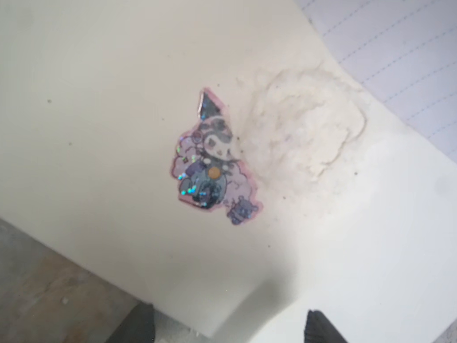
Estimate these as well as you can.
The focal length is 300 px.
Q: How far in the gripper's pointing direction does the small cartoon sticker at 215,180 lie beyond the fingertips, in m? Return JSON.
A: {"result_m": 0.02}
